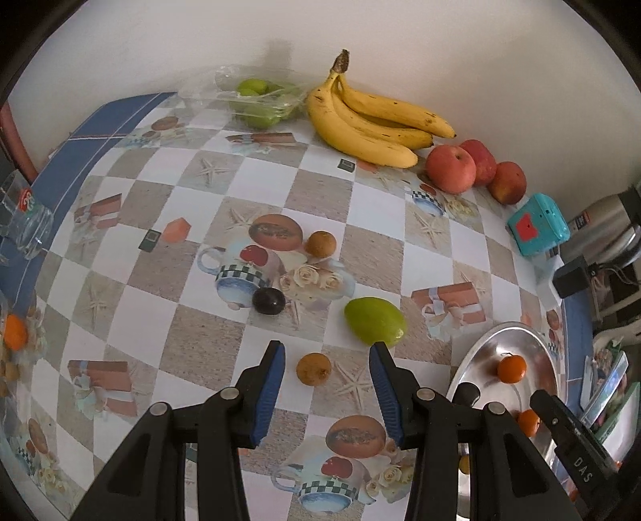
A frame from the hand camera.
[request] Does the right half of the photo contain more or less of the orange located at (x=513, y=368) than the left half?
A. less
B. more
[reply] B
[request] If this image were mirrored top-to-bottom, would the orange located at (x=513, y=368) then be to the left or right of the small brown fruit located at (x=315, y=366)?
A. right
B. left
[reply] A
